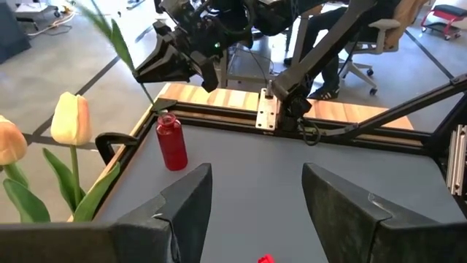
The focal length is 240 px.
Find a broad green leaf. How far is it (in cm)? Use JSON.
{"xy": [63, 174], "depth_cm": 22.8}
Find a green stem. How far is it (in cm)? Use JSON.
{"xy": [78, 197], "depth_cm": 23.3}
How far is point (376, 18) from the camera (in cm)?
48.2
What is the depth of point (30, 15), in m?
3.079
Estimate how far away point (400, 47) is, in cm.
307.3
